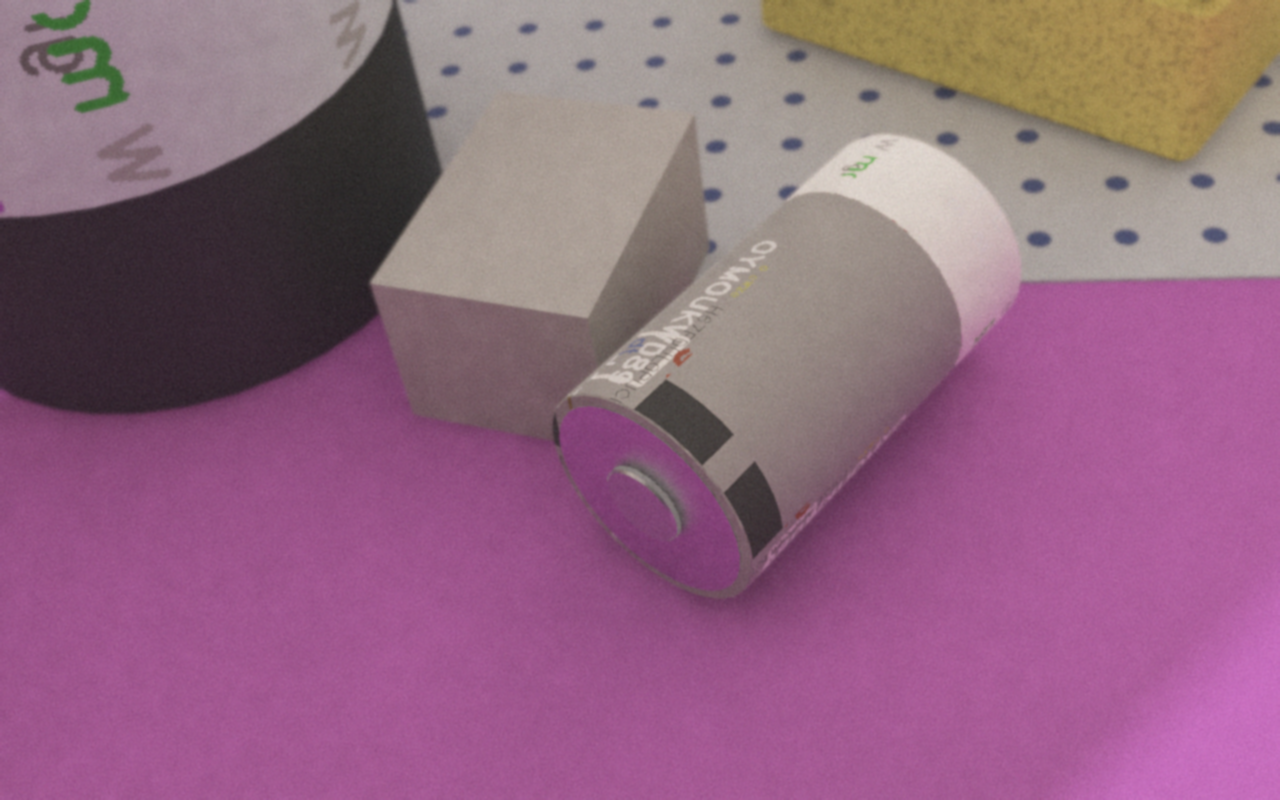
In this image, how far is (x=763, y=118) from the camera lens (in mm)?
271

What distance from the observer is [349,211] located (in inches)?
9.18

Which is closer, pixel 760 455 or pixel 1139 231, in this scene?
pixel 760 455

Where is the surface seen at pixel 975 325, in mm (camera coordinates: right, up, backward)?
(45, 10, -207)

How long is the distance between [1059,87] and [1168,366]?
57 millimetres

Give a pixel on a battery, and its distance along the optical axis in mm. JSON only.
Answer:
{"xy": [788, 363], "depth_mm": 187}

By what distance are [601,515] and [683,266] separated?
0.050 metres

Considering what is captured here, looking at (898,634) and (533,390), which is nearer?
(898,634)

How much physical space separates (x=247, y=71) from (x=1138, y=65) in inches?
5.34

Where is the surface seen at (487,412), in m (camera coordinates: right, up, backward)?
(-0.022, -0.002, -0.224)

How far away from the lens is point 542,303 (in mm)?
205

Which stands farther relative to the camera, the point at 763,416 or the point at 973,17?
the point at 973,17

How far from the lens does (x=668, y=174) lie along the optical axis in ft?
0.732

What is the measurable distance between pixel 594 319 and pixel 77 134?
0.072 meters

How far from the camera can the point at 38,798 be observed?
0.633 ft

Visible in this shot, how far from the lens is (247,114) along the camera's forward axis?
0.211 m

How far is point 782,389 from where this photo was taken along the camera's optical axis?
0.185 metres

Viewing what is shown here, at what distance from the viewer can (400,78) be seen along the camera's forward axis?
9.46 inches
